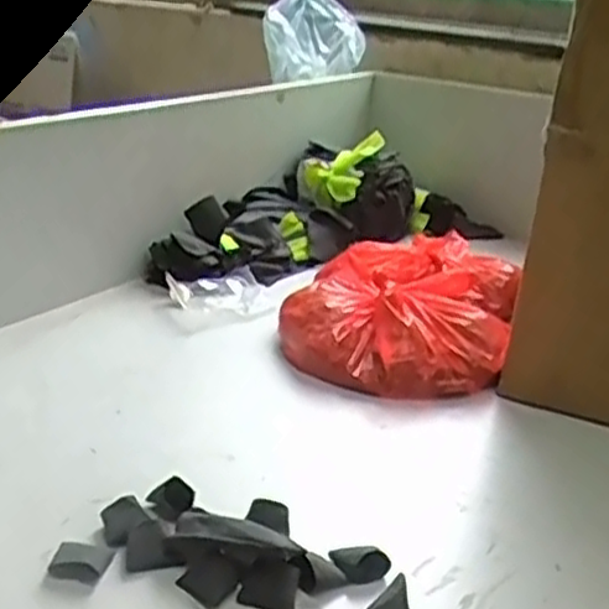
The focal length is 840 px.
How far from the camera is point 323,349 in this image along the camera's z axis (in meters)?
0.965

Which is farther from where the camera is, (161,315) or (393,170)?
(393,170)

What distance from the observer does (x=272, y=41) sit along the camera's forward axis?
1547mm

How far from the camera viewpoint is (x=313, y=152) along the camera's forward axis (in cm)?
144.1

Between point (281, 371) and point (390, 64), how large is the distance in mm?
810

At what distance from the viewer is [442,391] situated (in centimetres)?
95.4

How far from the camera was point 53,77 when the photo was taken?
6.803ft

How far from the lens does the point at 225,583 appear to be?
0.636 m

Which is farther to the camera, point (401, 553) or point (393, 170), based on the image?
point (393, 170)

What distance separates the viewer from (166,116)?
1.199 metres

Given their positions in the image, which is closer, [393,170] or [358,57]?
[393,170]

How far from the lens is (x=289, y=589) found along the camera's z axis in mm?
626

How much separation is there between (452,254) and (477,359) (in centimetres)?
27.0

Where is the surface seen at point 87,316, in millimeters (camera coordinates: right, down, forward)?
(-282, 15, 1083)

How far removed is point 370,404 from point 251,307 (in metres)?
0.288

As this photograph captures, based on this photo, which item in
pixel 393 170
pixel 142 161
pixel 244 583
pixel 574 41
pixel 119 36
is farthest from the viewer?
pixel 119 36

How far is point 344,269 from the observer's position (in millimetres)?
1127

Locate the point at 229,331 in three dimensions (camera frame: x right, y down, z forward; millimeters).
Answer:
(-94, 33, 1056)

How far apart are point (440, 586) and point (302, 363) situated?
35.4cm

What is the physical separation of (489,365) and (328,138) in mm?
667

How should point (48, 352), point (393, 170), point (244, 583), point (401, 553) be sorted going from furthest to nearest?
point (393, 170) → point (48, 352) → point (401, 553) → point (244, 583)

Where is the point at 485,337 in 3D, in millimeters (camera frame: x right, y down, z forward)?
(210, 39, 992)

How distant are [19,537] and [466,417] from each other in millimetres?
473
